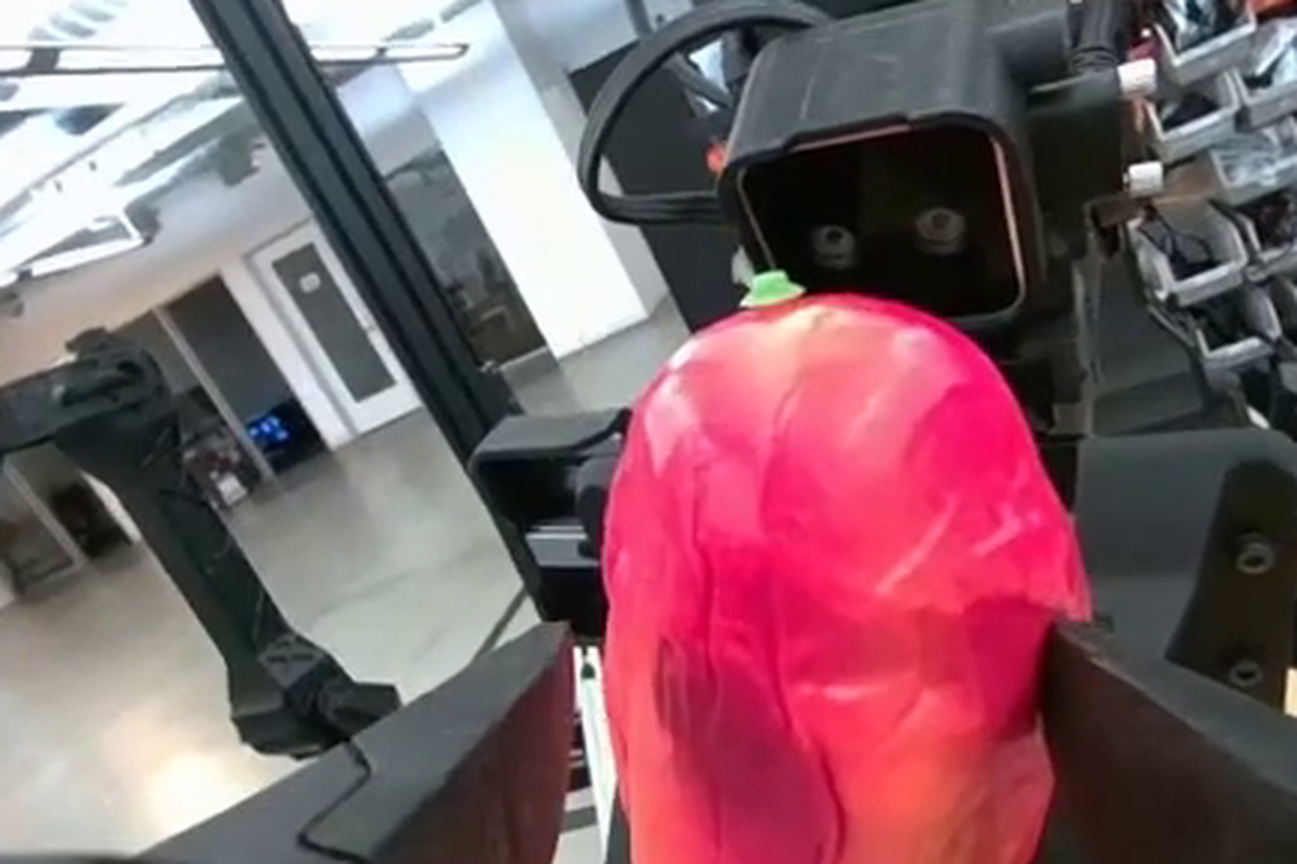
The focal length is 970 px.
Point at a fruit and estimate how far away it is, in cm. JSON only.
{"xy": [838, 671], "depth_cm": 9.8}
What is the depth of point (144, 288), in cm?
496.2
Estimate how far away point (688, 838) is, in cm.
10.7
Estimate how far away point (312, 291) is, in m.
5.048
